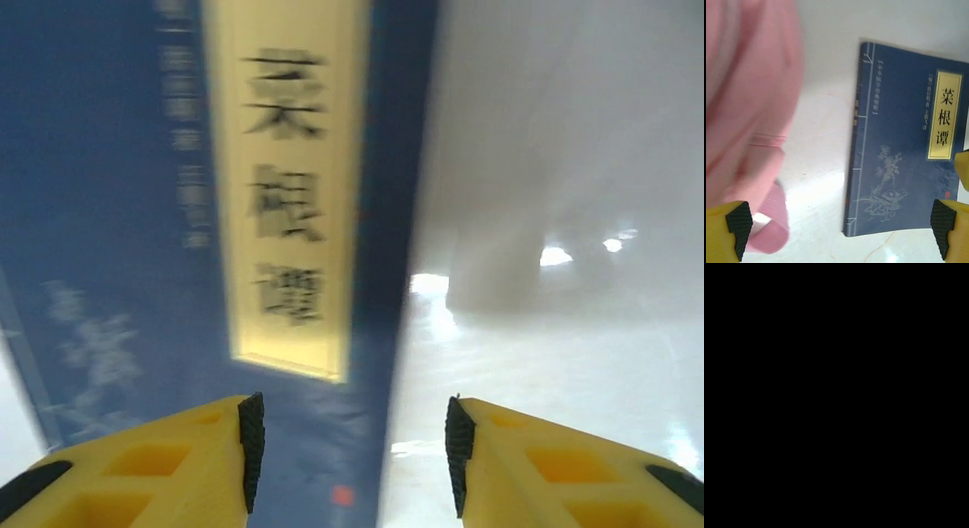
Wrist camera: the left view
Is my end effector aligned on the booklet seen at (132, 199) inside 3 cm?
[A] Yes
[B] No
[B] No
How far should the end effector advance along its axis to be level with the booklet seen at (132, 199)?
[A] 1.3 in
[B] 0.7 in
[A] 1.3 in
